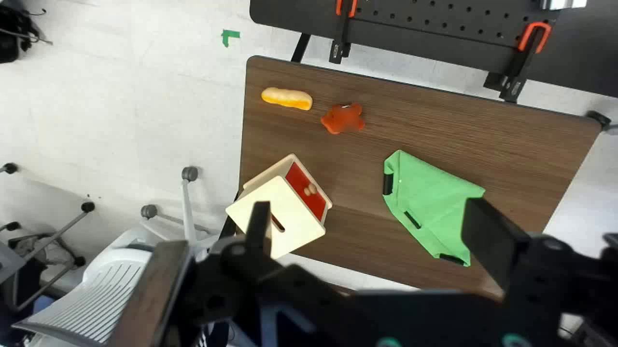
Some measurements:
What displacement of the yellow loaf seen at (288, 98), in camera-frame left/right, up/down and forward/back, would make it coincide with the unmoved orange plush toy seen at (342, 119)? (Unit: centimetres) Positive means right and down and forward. 9.8, 5.0, -5.2
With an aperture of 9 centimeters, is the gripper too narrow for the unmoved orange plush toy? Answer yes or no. No
